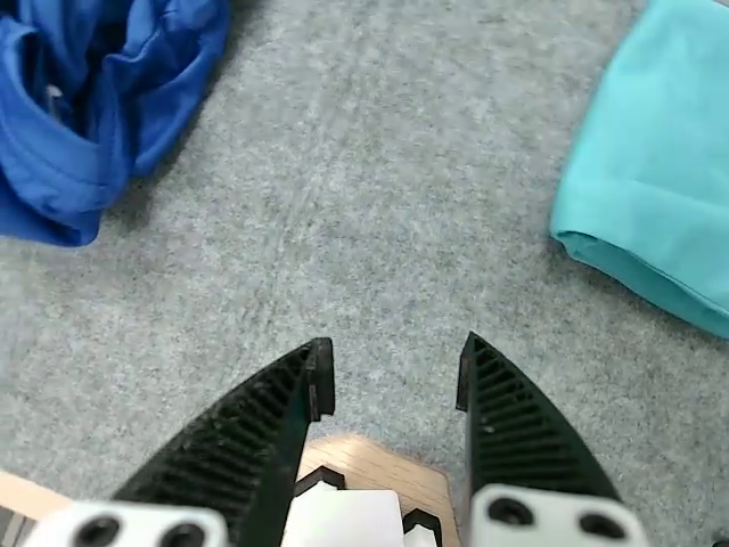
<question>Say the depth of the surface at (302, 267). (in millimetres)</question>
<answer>254 mm</answer>
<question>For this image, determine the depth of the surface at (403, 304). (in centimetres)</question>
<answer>25 cm</answer>
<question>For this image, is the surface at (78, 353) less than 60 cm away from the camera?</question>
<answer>Yes</answer>
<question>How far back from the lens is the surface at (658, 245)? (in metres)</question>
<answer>0.22 m</answer>
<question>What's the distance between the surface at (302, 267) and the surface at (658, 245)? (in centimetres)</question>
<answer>16 cm</answer>
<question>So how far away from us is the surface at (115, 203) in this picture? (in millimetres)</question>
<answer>254 mm</answer>
